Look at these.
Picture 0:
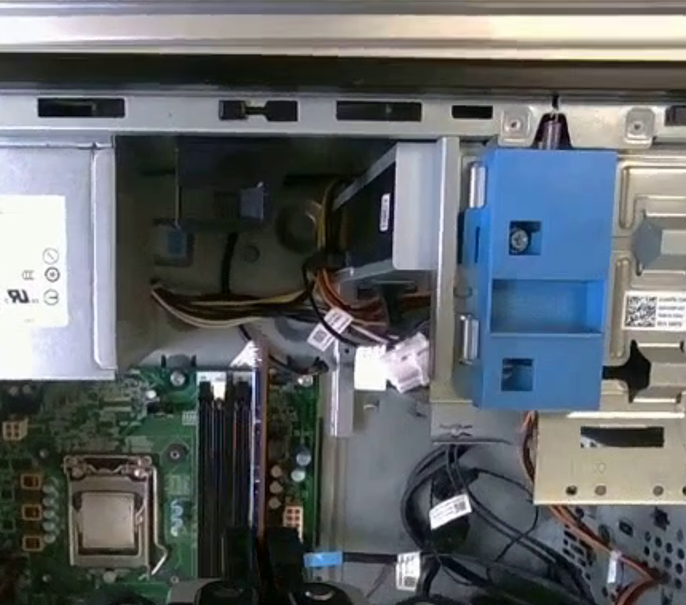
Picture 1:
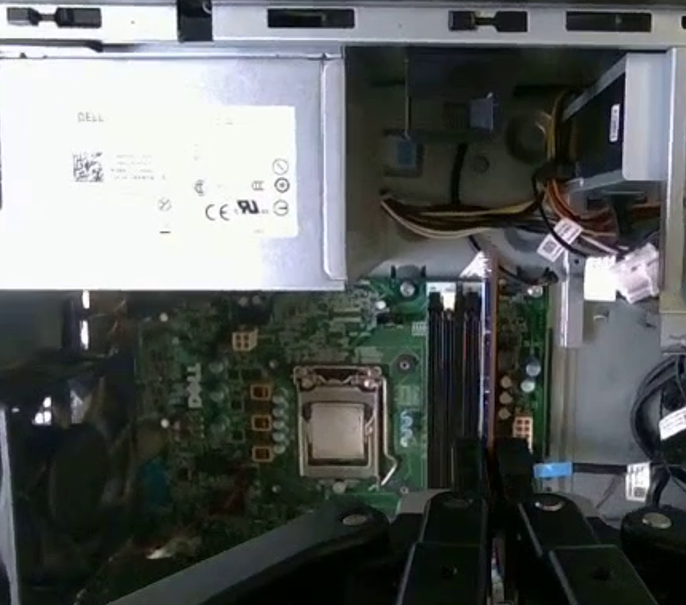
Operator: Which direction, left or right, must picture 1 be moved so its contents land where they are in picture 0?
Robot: Left
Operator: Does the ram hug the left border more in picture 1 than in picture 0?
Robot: No
